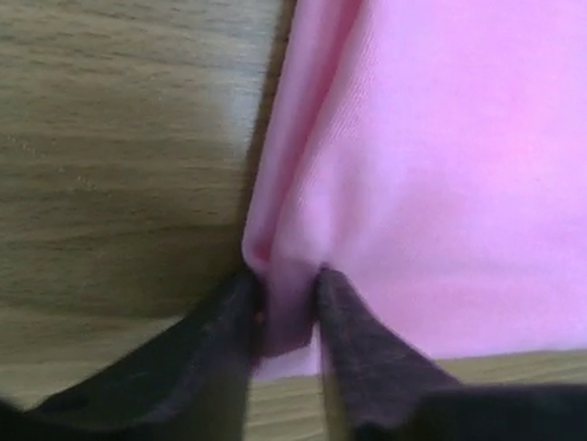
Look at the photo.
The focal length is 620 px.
* **approach-axis distance from the fingertips to the cloth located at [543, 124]:** 2.9 cm
* **hand lateral shift for the cloth:** 6.3 cm right
